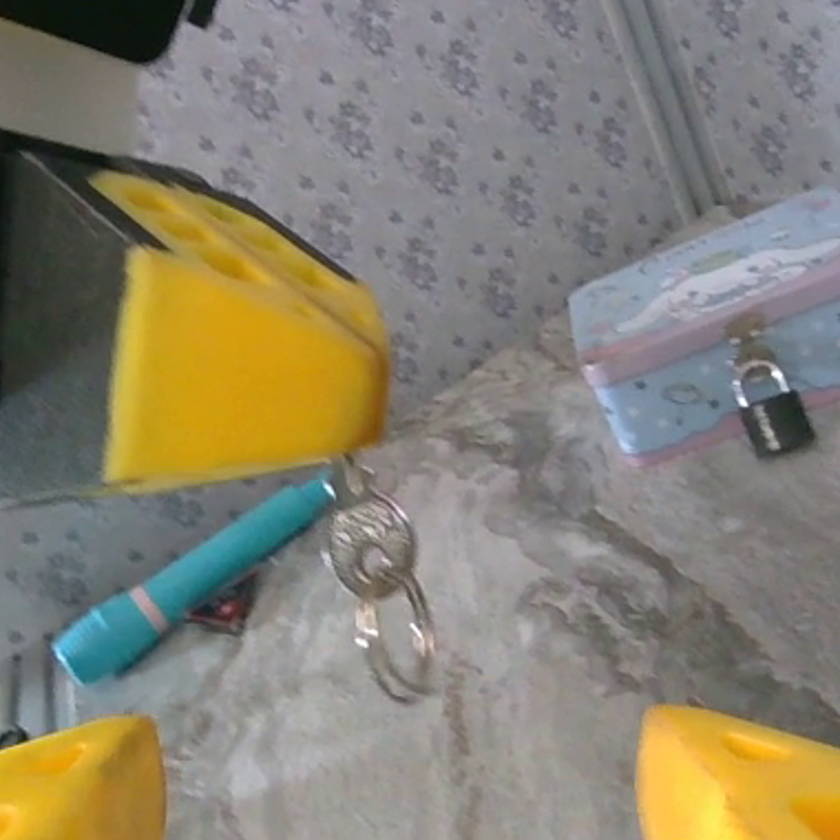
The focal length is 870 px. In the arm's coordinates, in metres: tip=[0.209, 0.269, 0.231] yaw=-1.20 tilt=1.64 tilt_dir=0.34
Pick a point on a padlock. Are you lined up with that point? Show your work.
Padlock: at (770, 421)
Going straight down, the gripper lands: below the image
Error right in the image ≈ 0.133 m
Error up in the image ≈ 0.348 m
Image right, in the arm's axes = (cos(yaw), sin(yaw)) = (cos(-1.20), sin(-1.20)) = (0.362, -0.932)
Image up, in the arm's axes = (-sin(yaw), cos(yaw)) = (0.932, 0.362)
Move = error right × image right + error up × image up = 0.133 × (0.362, -0.932) + 0.348 × (0.932, 0.362) = (0.372, 0.002) m
Target = tip + move = (0.209, 0.269) + (0.372, 0.002) = (0.581, 0.271) m
Distance to move = √(0.372² + 0.002²) = 0.372 m
Lined up (within 0.02 m)? 0.372 ≥ 0.02, so no
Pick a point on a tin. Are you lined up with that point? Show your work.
Tin: at (721, 319)
Going straight down, the gripper lands: below the image
Error right in the image ≈ 0.132 m
Error up in the image ≈ 0.366 m
Image right, in the arm's axes = (cos(yaw), sin(yaw)) = (cos(-1.20), sin(-1.20)) = (0.362, -0.932)
Image up, in the arm's axes = (-sin(yaw), cos(yaw)) = (0.932, 0.362)
Move = error right × image right + error up × image up = 0.132 × (0.362, -0.932) + 0.366 × (0.932, 0.362) = (0.389, 0.009) m
Target = tip + move = (0.209, 0.269) + (0.389, 0.009) = (0.598, 0.278) m
Distance to move = √(0.389² + 0.009²) = 0.389 m
Lined up (within 0.02 m)? 0.389 ≥ 0.02, so no
